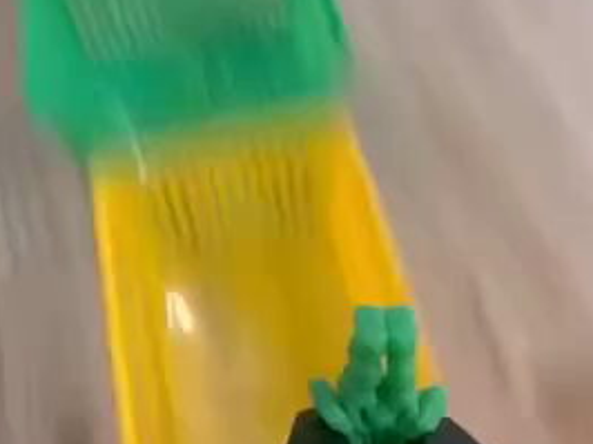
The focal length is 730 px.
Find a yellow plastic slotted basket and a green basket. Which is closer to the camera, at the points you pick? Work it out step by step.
Yellow plastic slotted basket: pixel (241, 228), depth ≈ 34.8 cm
Green basket: pixel (186, 36), depth ≈ 41.4 cm
Compare the depths: 34.8 < 41.4
Closer: yellow plastic slotted basket
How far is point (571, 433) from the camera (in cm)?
31.2
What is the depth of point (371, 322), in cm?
10.3
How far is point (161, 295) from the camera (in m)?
0.340
